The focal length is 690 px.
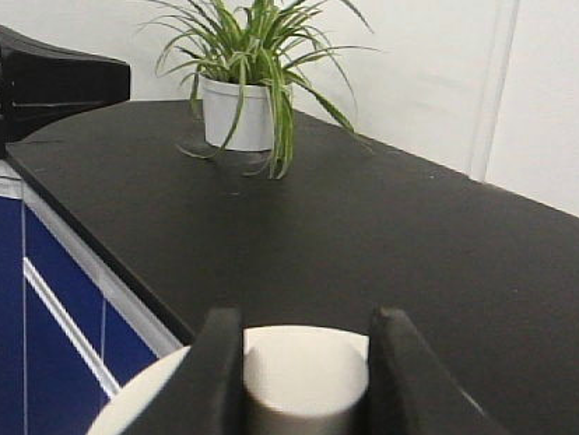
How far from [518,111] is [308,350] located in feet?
3.909

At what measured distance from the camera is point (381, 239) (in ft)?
3.143

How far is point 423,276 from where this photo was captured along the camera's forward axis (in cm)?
85.9

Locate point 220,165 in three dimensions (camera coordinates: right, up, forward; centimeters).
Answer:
(-12.1, 9.1, 120.4)

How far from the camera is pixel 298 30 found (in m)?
1.235

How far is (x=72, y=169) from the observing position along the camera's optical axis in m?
1.097

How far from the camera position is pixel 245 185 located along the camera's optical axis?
1122 mm

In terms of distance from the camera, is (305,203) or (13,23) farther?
(13,23)

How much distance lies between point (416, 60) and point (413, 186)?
0.325 m

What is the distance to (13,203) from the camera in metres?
1.209

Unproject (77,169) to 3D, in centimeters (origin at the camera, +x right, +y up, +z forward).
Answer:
(-33.5, 7.6, 110.0)

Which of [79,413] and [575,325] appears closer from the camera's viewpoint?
[575,325]

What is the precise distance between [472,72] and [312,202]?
449 millimetres

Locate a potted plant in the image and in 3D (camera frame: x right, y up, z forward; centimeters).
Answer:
(238,66), at (-9.4, 27.7, 125.5)

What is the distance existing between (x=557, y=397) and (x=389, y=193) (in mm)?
561

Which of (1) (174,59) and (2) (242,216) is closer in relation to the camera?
(2) (242,216)

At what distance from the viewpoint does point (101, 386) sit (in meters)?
1.020

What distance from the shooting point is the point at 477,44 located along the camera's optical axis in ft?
4.156

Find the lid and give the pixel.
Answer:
(133, 414)
